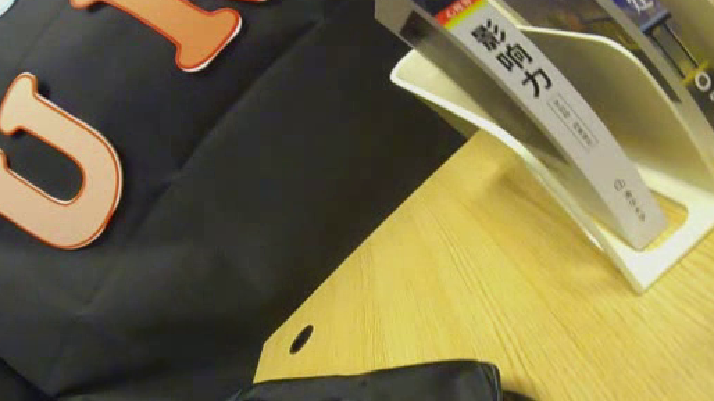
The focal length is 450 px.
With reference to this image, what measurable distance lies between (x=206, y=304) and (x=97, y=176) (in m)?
0.335

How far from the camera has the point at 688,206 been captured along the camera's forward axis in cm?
23.9

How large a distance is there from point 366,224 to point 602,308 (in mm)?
518

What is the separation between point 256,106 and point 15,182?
1.602 ft

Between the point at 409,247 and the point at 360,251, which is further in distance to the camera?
the point at 360,251

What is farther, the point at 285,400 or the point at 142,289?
the point at 142,289

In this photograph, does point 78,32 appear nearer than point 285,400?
No

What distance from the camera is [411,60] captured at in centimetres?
41.5

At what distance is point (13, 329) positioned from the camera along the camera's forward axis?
2.433 feet

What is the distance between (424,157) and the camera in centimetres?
71.0

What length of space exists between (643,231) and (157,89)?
66.2 cm

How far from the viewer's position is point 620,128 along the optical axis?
284 mm

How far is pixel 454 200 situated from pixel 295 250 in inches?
12.18

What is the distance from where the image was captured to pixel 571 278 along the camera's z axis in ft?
0.945

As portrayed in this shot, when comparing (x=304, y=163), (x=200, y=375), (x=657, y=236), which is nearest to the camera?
(x=657, y=236)

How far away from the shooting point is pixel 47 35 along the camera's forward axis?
0.580 metres

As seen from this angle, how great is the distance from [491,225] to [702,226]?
0.240 metres

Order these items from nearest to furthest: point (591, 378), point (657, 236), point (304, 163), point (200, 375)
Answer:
point (591, 378) < point (657, 236) < point (304, 163) < point (200, 375)

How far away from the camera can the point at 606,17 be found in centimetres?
23.8

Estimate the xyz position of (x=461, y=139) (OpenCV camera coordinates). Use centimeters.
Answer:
(16.6, -11.7, 70.4)

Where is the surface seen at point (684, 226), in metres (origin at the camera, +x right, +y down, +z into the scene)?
(0.208, 0.004, 0.231)

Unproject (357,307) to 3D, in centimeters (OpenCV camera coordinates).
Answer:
(0.1, 15.7, 56.0)

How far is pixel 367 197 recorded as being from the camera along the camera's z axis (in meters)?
0.726
